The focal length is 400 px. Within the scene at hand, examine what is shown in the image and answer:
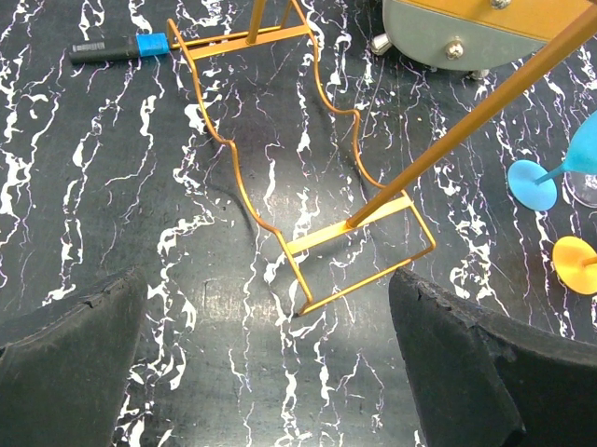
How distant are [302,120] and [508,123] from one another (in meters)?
0.307

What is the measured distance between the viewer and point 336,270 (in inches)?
16.84

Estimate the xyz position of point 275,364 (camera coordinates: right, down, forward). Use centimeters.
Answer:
(-2.2, 13.3, 37.6)

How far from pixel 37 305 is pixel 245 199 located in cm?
21.4

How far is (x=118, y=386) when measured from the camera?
11.9 cm

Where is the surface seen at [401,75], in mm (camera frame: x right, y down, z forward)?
(139, -200, 555)

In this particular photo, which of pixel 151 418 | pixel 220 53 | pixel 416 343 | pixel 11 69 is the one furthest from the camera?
pixel 220 53

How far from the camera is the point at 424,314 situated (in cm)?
11.7

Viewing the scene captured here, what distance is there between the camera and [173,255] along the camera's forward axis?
38.4cm

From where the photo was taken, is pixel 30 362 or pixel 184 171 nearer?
pixel 30 362

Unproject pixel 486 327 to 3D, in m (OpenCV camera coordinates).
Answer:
(0.041, 0.023, 0.090)

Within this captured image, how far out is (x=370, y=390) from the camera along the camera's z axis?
0.394 metres

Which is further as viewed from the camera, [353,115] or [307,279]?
[353,115]

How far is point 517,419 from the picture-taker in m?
0.074

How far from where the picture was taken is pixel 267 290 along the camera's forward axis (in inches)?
15.70

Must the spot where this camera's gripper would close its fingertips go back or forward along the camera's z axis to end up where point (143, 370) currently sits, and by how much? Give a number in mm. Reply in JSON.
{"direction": "forward", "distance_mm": 193}

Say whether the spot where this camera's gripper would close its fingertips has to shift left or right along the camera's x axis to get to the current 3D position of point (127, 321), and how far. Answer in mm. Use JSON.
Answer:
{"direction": "left", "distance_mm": 43}

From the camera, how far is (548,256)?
0.517 metres

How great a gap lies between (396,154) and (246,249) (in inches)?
8.97

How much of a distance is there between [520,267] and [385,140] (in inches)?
8.82

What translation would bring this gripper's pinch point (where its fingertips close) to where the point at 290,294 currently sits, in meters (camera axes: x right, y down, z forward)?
(0.003, 0.052, 0.255)

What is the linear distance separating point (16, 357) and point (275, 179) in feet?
1.255

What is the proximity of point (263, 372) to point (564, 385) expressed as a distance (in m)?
0.336

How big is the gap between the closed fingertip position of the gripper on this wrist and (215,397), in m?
0.251

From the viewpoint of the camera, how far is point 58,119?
1.301 ft

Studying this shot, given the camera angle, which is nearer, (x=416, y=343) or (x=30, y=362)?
(x=30, y=362)

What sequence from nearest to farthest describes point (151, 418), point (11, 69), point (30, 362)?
point (30, 362), point (151, 418), point (11, 69)
